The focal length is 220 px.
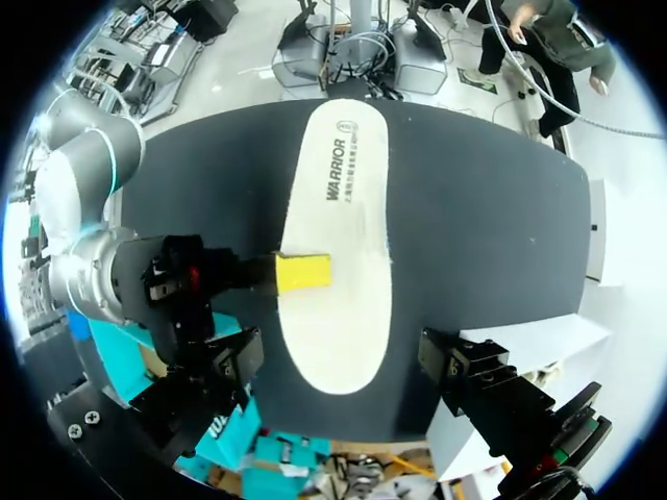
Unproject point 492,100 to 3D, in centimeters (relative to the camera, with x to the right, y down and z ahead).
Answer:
(94.3, -96.2, 84.7)

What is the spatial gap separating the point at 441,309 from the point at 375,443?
1.175 ft

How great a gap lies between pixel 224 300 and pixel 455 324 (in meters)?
0.398

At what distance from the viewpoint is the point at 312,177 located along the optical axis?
152 millimetres

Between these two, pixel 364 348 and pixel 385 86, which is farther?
pixel 385 86

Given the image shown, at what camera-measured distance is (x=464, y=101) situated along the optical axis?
0.873 meters

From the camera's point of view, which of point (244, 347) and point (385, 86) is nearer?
point (244, 347)

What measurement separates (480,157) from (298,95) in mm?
1013

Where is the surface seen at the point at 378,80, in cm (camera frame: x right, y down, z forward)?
(19.6, -87.5, 82.7)

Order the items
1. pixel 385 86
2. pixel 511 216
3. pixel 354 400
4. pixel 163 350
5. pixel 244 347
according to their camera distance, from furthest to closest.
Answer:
pixel 385 86 > pixel 354 400 > pixel 511 216 > pixel 163 350 > pixel 244 347

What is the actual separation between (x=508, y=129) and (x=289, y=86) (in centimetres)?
106.1

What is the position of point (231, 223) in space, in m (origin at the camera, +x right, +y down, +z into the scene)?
(-0.175, -0.054, 0.327)

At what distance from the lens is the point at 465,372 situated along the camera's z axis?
0.061 metres

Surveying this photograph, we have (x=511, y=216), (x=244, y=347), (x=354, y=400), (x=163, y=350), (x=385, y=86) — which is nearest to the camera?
(x=244, y=347)

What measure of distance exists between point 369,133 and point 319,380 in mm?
200

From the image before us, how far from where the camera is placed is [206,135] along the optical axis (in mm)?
313

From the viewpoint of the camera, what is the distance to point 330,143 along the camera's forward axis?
15.2cm

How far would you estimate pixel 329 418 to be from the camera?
1.195ft

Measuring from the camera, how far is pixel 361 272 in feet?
0.513

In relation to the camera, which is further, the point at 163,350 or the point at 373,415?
the point at 373,415

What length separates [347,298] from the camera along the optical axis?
157 millimetres

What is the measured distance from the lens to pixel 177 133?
31.7cm

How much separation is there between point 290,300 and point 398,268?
20.1 cm
